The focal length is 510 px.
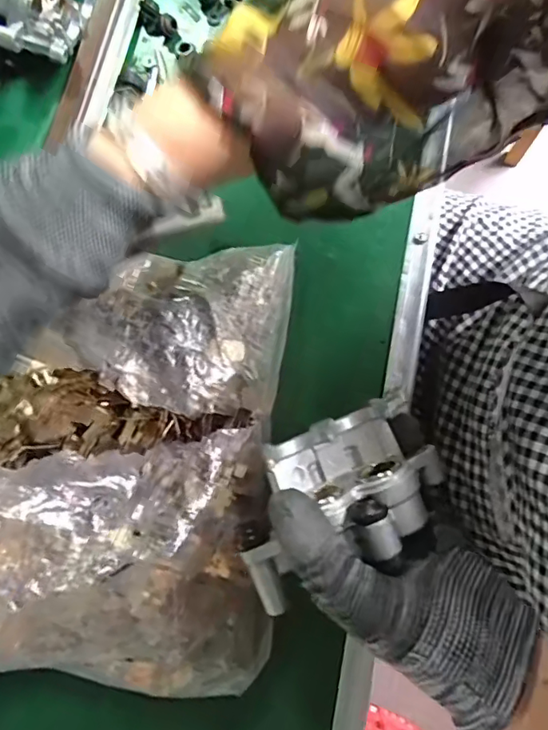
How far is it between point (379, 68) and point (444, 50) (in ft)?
0.087

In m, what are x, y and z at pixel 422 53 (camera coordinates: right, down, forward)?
(0.060, -0.126, 0.189)

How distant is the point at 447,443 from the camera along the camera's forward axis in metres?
0.413

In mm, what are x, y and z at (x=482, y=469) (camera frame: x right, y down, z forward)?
(152, 74, 377)

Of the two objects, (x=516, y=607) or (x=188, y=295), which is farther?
(x=188, y=295)

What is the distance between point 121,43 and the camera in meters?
0.394

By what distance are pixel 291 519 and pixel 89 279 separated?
0.444 ft

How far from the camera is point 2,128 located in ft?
1.325

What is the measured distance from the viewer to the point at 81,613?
0.920 ft

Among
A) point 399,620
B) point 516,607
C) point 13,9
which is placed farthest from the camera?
point 13,9

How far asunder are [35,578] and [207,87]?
23.3 centimetres

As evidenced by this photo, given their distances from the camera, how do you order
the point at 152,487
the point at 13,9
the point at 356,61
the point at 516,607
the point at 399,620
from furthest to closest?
the point at 13,9
the point at 152,487
the point at 516,607
the point at 399,620
the point at 356,61

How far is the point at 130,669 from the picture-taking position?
1.001 feet

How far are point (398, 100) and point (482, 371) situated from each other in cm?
24.9

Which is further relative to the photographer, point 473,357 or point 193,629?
point 473,357

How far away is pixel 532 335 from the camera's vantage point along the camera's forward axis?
33.2 cm

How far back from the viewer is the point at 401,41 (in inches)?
7.38

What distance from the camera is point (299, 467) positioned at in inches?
10.95

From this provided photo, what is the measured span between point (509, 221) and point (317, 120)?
358mm

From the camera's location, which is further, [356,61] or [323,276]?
[323,276]

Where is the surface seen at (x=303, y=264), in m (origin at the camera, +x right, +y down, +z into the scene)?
(0.024, -0.079, 0.385)

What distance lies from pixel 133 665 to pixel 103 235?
0.777 feet

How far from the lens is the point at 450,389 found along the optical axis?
1.367 ft
